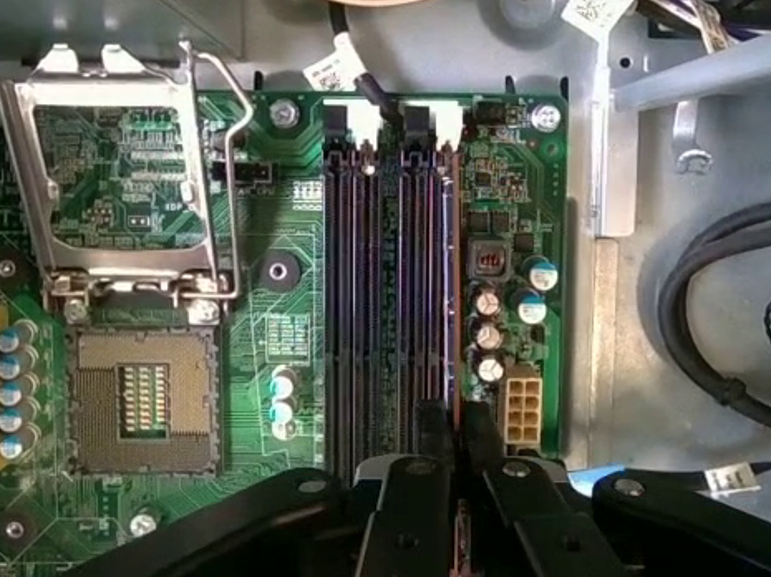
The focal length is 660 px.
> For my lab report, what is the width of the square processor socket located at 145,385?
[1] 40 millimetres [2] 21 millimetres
1
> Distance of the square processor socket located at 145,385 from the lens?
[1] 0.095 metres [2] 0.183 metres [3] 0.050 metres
2
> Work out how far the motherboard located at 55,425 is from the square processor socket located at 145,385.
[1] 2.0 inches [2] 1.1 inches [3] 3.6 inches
2
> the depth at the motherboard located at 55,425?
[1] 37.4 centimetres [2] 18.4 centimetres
2
